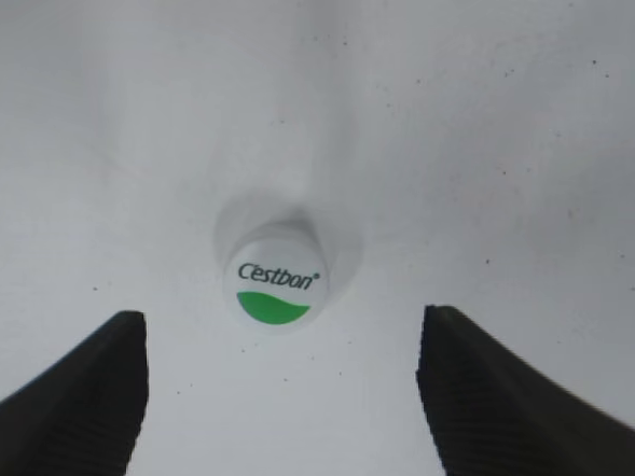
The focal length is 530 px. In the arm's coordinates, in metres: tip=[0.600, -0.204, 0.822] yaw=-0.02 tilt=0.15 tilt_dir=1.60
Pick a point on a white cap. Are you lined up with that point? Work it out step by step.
White cap: at (276, 274)
Spot straight below the gripper: (286, 299)
Offset right in the picture ~ -0.003 m
Offset up in the picture ~ 0.007 m
Picture right, in the arm's axes = (cos(yaw), sin(yaw)) = (cos(-0.02), sin(-0.02)) = (1.000, -0.020)
Picture up, in the arm's axes = (-sin(yaw), cos(yaw)) = (0.020, 1.000)
Move = offset right * picture right + offset up * picture up = -0.003 * (1.000, -0.020) + 0.007 * (0.020, 1.000) = (-0.003, 0.007) m
Target = tip + move = (0.600, -0.204) + (-0.003, 0.007) = (0.597, -0.197) m
Distance to move = sqrt((-0.003)**2 + 0.007**2) = 0.008 m
Lined up (within 0.02 m)? 0.008 < 0.02, so yes
